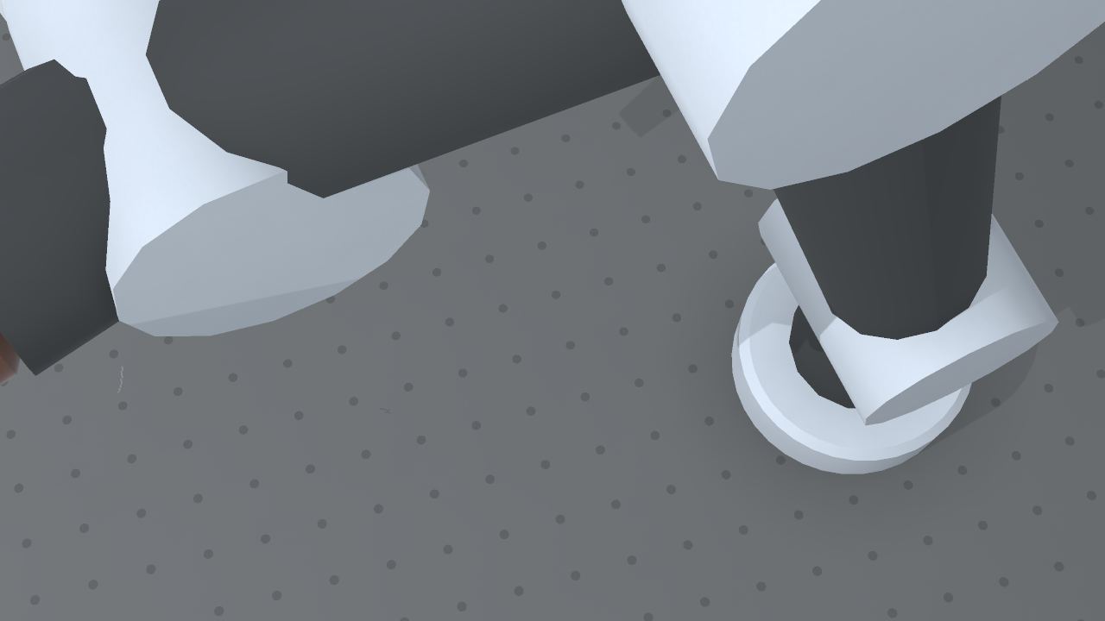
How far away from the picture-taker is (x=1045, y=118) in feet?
2.170

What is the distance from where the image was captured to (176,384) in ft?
2.042

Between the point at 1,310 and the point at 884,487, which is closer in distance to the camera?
the point at 1,310

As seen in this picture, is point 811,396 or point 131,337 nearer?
point 811,396

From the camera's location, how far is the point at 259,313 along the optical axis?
1.143 feet

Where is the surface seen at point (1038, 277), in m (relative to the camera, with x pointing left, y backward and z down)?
(-0.224, -0.635, -0.015)

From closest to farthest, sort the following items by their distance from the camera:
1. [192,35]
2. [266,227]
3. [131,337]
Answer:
[192,35], [266,227], [131,337]

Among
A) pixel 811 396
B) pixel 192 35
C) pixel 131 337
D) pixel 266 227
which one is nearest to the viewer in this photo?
pixel 192 35

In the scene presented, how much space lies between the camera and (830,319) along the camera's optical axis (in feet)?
1.624

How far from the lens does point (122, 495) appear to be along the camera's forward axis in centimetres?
60.6

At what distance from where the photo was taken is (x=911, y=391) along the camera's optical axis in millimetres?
483

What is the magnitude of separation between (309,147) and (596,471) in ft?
1.161

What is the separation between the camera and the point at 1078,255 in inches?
25.14

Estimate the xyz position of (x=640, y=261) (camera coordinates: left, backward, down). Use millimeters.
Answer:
(-41, -640, -23)

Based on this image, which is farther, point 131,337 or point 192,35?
point 131,337

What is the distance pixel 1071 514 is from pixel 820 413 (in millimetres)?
124

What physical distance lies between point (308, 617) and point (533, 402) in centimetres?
13.5

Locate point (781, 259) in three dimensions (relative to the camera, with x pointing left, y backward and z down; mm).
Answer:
(-85, -512, -19)

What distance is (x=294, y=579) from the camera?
59.4 centimetres

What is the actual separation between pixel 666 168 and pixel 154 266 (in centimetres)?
38.6

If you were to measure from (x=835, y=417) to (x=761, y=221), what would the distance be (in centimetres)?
10.8

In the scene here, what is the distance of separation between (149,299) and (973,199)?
7.82 inches

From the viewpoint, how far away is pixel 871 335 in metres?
0.479
